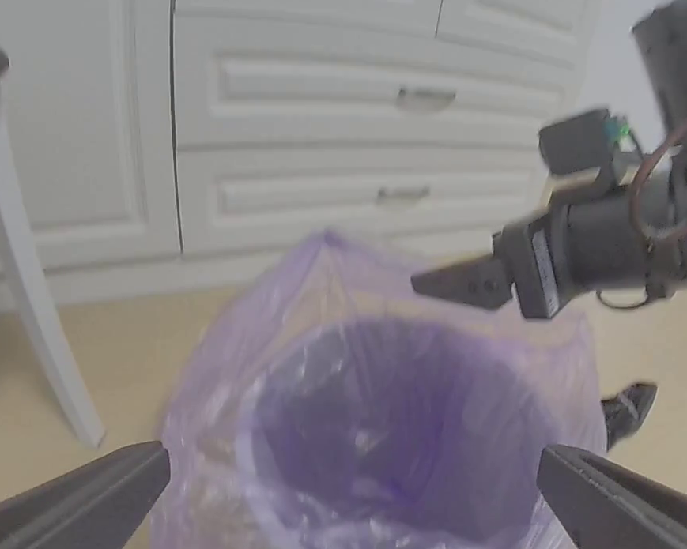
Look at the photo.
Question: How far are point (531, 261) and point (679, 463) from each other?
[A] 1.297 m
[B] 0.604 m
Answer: [B] 0.604 m

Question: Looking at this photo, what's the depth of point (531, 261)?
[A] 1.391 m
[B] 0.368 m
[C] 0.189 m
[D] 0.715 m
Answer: [C] 0.189 m

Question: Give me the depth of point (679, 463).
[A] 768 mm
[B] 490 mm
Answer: [B] 490 mm

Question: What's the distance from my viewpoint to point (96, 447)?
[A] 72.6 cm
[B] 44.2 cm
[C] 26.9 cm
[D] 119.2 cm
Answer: [B] 44.2 cm

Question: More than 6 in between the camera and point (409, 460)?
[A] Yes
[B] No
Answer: [A] Yes

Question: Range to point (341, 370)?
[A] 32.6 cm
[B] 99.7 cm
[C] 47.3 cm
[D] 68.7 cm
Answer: [A] 32.6 cm

